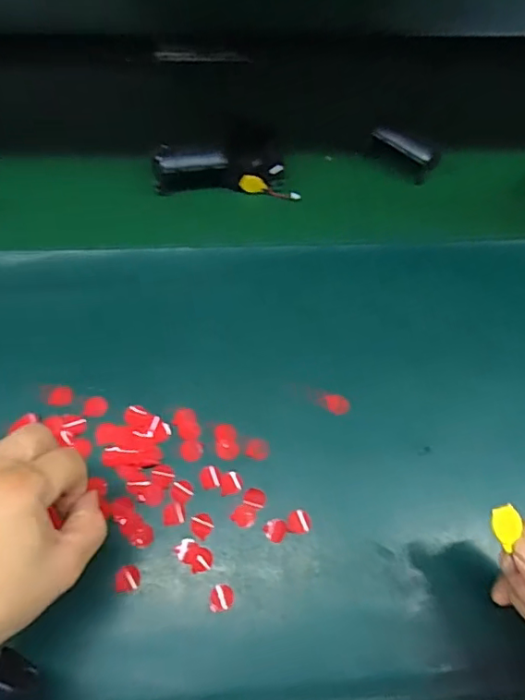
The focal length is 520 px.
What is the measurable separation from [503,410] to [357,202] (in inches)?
9.85

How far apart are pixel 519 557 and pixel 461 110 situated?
740mm

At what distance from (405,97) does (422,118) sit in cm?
4.4

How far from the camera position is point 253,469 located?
38.2cm

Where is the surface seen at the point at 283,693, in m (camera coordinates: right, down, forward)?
(0.013, 0.215, 0.327)

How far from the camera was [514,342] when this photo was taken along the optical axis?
44.8cm

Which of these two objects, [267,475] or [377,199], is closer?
[267,475]

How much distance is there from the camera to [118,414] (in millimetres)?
399

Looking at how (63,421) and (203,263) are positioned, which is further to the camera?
(203,263)

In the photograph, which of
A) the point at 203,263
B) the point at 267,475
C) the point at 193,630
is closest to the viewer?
the point at 193,630

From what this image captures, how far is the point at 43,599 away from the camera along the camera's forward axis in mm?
261

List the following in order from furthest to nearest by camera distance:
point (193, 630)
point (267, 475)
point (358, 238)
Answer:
point (358, 238), point (267, 475), point (193, 630)

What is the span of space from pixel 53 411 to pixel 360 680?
0.28 m

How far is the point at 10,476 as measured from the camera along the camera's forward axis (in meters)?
0.26

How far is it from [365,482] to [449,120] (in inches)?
26.77

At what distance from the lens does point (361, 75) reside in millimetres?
847

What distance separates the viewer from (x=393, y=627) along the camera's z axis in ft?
1.11

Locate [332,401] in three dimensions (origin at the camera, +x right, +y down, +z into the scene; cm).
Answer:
(5.5, 4.1, 41.3)

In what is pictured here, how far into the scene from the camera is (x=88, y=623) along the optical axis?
32.6cm

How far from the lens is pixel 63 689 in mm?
306

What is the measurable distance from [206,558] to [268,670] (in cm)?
7.8

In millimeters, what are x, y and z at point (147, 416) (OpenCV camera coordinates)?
(-88, 51, 397)

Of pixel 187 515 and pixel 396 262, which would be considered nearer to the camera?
pixel 187 515
